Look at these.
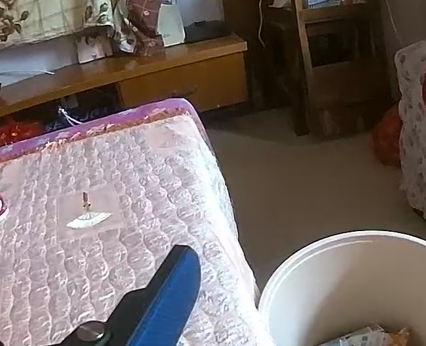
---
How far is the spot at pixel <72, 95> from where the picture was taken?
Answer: 1642 millimetres
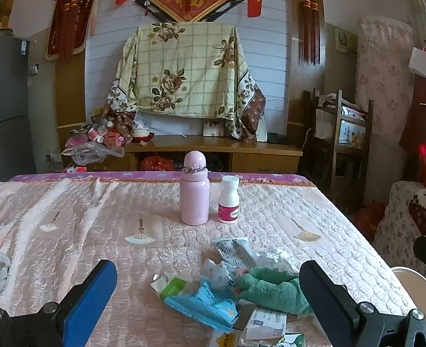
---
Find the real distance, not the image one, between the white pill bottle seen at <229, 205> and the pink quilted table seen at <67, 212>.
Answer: 450 millimetres
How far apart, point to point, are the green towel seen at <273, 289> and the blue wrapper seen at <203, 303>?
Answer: 94 millimetres
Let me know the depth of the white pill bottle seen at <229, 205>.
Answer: 489 millimetres
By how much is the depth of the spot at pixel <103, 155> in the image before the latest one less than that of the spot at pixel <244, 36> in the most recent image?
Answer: 784 millimetres
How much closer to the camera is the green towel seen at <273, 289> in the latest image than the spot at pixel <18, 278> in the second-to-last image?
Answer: 224 millimetres
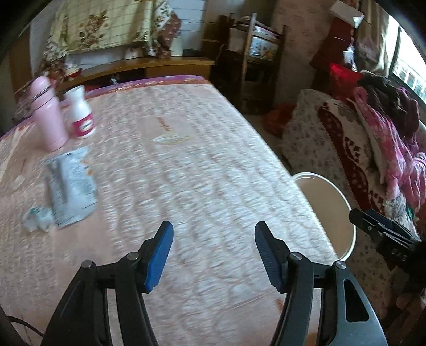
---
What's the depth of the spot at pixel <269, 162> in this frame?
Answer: 275 millimetres
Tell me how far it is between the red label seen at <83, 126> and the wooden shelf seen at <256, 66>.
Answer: 1341 millimetres
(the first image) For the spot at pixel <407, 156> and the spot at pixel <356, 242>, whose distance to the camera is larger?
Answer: The spot at pixel <407, 156>
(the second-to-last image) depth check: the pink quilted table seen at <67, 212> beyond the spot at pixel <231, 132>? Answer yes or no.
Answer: No
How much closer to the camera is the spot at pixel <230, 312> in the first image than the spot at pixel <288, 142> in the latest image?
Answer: 528 millimetres
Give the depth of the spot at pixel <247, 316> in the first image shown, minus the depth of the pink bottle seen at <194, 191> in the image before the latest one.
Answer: -108 millimetres
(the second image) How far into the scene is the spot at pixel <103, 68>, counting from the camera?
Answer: 1490 millimetres
